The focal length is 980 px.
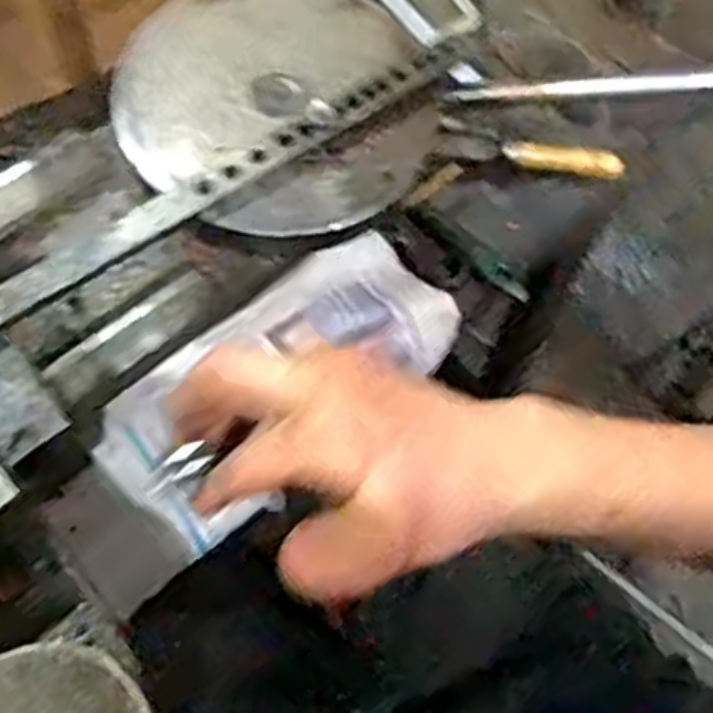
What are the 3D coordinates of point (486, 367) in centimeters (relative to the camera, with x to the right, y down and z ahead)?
(13.3, 1.2, 100.3)

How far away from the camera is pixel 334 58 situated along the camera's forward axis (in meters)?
0.586

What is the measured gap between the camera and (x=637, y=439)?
0.396 m

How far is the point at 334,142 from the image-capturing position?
0.566 meters

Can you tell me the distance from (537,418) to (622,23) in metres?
1.684

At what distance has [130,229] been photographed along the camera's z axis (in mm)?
534

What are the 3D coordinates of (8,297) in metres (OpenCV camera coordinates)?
(-0.181, -0.031, 0.509)

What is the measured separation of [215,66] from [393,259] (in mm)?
183

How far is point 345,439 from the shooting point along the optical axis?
33.5cm

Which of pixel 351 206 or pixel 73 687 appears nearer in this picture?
pixel 73 687

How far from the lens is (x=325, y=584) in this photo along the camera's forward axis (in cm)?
34.1

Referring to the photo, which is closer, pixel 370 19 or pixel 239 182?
pixel 239 182

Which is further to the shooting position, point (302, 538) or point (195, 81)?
point (195, 81)

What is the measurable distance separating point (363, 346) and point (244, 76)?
190 mm

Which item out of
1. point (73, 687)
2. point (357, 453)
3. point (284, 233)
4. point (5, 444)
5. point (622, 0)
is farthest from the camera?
point (622, 0)

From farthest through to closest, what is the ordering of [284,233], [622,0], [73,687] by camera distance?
[622,0]
[284,233]
[73,687]

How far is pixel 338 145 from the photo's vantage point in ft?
1.861

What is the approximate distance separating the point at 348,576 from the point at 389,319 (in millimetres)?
339

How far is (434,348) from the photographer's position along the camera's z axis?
0.687 m

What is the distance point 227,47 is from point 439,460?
13.77 inches

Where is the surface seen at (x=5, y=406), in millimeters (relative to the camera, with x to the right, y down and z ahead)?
(-179, 25, 497)

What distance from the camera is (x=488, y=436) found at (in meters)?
0.364

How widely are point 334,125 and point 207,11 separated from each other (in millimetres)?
123
